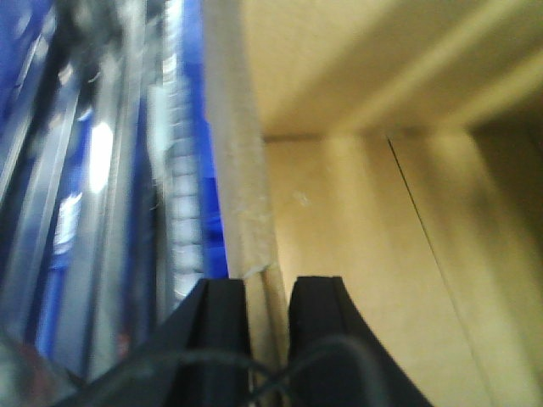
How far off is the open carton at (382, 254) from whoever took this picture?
Approximately 33.1 cm

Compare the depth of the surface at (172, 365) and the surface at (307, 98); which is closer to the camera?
The surface at (172, 365)

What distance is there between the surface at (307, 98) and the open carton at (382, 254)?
Approximately 13.5 cm

